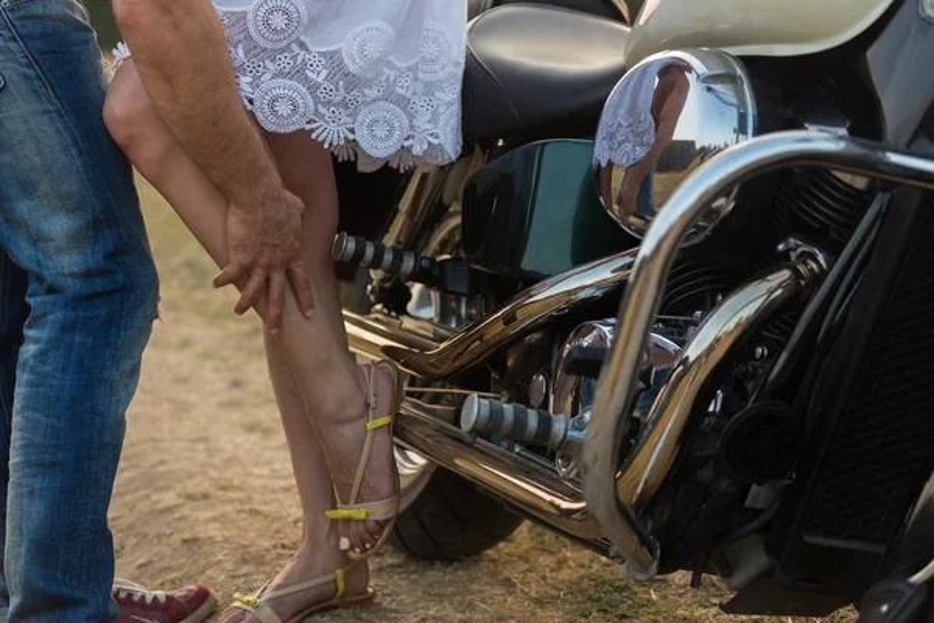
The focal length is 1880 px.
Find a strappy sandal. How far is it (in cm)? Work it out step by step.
Position in the image: (371, 430)
Edges: (361, 559), (385, 362)
Span in the image = √((385 − 361)² + (559 − 362)²) = 198 px
Actual span ≈ 21.5 cm
Distance = focal length × actual span ÷ span in the image = 1880 × 21.5 ÷ 198 = 204.1 cm
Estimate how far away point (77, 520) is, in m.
1.87
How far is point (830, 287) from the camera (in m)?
1.64
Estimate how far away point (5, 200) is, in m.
1.87
